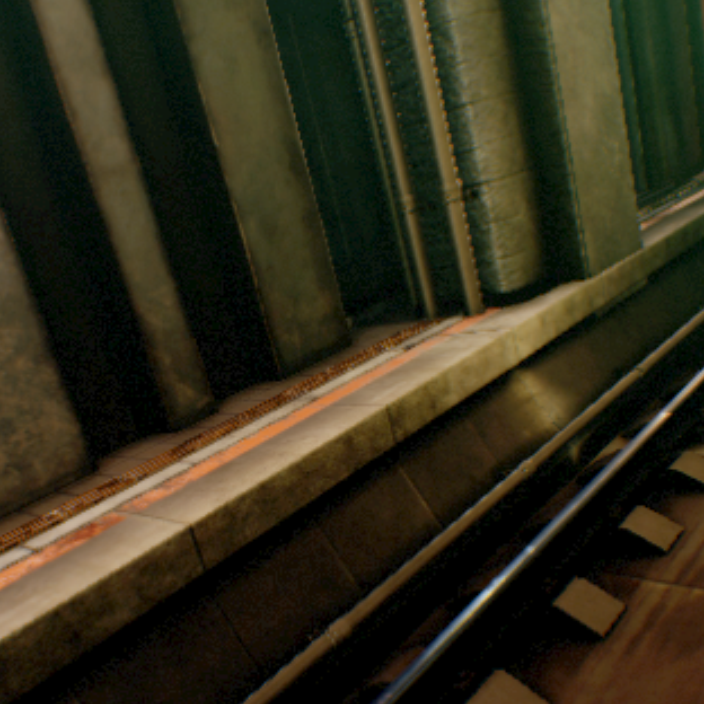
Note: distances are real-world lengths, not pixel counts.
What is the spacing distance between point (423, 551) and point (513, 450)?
178cm

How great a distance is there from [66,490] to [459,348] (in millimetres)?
3715

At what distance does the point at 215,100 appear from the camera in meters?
7.04

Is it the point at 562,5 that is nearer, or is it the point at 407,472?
the point at 407,472

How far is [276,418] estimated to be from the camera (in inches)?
238

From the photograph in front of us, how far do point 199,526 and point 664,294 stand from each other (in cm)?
755

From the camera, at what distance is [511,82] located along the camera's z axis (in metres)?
8.16

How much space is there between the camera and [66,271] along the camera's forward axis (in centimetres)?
612

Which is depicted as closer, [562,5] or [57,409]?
[57,409]

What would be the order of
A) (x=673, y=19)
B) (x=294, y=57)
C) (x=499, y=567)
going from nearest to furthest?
1. (x=499, y=567)
2. (x=294, y=57)
3. (x=673, y=19)

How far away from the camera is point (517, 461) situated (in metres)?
6.60

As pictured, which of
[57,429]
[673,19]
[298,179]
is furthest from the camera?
[673,19]

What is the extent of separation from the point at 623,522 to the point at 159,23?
592cm

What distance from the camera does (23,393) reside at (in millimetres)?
5385

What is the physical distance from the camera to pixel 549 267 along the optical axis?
8.64m

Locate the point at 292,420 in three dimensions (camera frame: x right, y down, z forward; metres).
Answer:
(-0.51, 0.59, 5.90)

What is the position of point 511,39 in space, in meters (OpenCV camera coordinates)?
(1.59, -3.20, 8.19)

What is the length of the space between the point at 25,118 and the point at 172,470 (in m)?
3.20

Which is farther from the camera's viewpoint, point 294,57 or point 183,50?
point 294,57

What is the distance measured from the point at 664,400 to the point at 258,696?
5514mm

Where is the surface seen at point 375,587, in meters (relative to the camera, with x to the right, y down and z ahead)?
(0.15, 1.64, 4.87)

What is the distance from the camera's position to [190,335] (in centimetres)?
661

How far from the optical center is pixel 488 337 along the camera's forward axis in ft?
23.1
